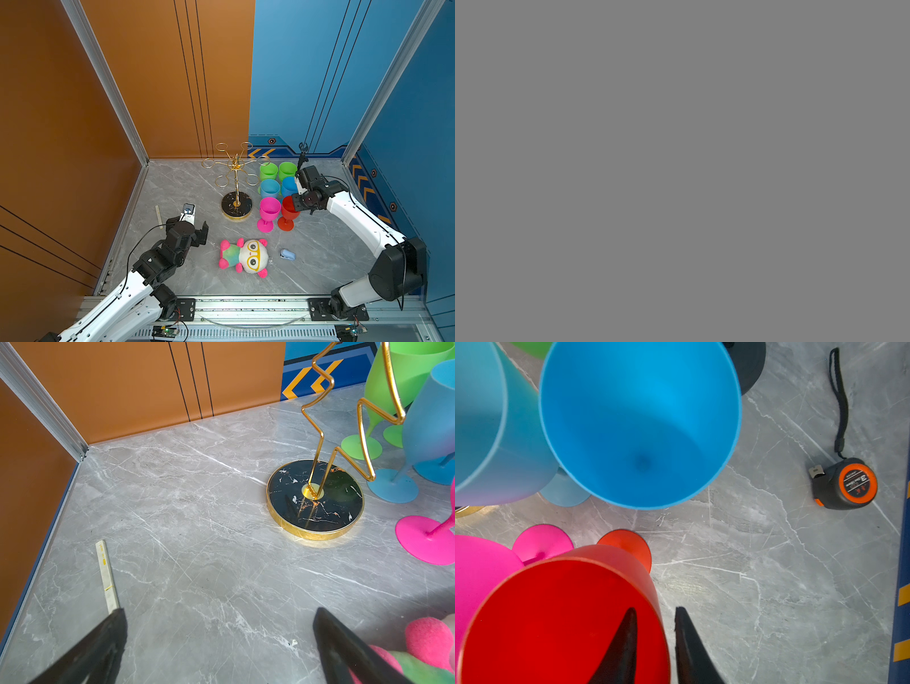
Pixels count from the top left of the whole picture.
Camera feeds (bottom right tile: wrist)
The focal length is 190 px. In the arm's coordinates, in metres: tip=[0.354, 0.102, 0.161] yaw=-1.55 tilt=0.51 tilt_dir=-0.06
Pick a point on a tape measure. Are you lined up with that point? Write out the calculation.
Tape measure: at (844, 483)
Spot straight below the gripper: (648, 555)
Offset right in the image: about 0.229 m
Offset up in the image: about 0.080 m
Image right, in the arm's axes = (cos(yaw), sin(yaw)) = (cos(-1.55), sin(-1.55)) = (0.021, -1.000)
Image up, in the arm's axes = (-sin(yaw), cos(yaw)) = (1.000, 0.021)
Move = offset right * image right + offset up * image up = 0.229 * (0.021, -1.000) + 0.080 * (1.000, 0.021) = (0.085, -0.227) m
Target = tip + move = (0.354, 0.102) + (0.085, -0.227) = (0.439, -0.125) m
Distance to move = sqrt(0.085^2 + (-0.227)^2) = 0.242 m
Lined up (within 0.02 m)? 0.242 >= 0.02, so no
